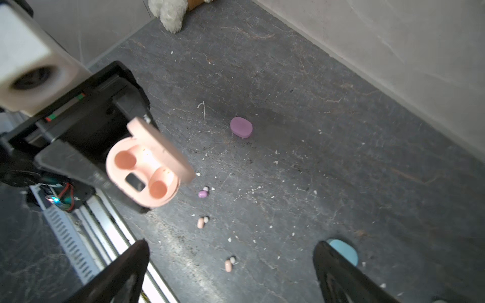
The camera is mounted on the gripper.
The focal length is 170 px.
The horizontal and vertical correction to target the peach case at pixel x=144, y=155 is 7 centimetres to the left and 2 centimetres up.
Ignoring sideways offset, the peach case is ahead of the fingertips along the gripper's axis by 6 centimetres.
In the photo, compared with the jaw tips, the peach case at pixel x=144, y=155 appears higher.
